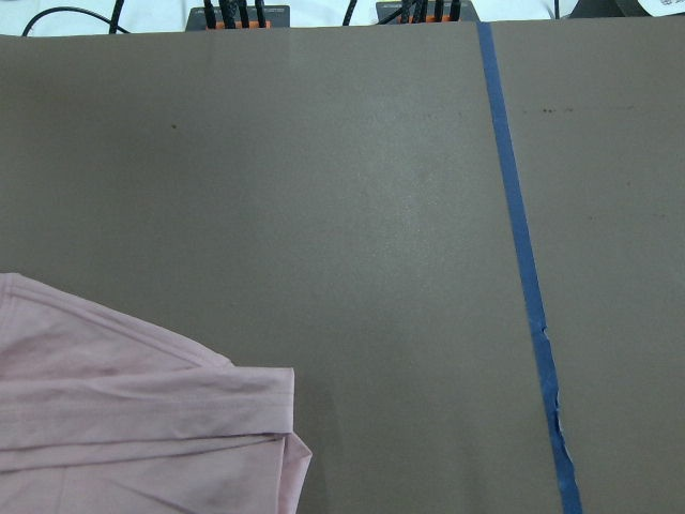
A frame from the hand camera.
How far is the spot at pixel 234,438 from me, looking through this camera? 25.9 cm
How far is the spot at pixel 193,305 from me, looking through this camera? 28.2 cm
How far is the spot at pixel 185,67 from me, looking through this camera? 33.8 cm
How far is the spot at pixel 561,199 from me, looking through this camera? 31.3 cm
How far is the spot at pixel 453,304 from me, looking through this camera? 28.8 cm
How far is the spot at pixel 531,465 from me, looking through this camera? 25.9 cm
